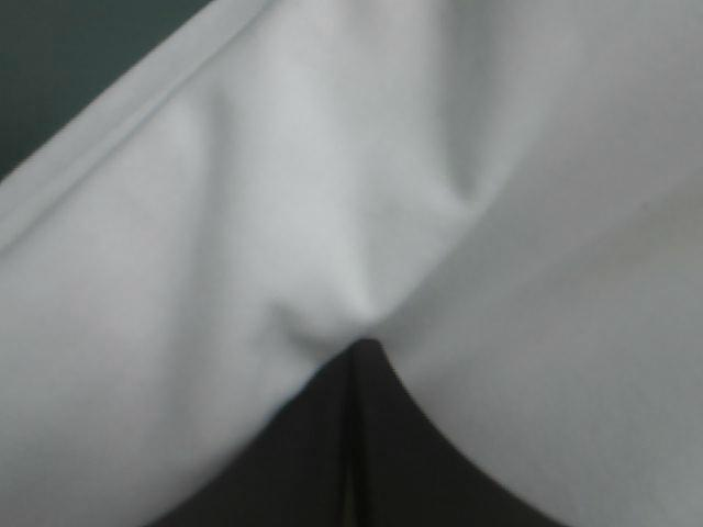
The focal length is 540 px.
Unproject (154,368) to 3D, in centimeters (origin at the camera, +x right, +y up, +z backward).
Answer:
(-3.7, -2.6, -10.6)

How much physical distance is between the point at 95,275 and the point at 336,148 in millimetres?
55

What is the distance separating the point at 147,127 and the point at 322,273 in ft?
0.150

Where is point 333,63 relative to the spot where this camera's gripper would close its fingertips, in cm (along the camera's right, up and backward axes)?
(-0.5, 7.0, -0.1)

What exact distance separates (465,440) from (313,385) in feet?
0.166

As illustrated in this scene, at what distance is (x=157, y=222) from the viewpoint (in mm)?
108

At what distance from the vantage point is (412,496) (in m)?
0.064

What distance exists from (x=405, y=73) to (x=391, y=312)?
5.6 centimetres

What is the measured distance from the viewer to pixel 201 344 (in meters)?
0.108

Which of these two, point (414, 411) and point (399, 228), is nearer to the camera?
point (414, 411)

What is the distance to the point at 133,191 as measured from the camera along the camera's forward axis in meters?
0.107

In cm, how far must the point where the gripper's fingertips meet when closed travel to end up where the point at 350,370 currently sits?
2.1

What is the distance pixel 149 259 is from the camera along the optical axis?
0.350 ft

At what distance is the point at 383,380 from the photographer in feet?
0.317

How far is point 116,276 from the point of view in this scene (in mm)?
105

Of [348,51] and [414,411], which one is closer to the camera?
[414,411]

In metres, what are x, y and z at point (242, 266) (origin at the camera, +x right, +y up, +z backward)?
(-0.021, -0.006, -0.110)

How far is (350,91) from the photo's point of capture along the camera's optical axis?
123mm

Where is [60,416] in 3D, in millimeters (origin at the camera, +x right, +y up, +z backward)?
(-53, -33, -101)

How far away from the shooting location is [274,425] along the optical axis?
8.2 cm

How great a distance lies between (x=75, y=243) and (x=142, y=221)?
12 mm

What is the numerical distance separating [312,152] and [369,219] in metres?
0.019
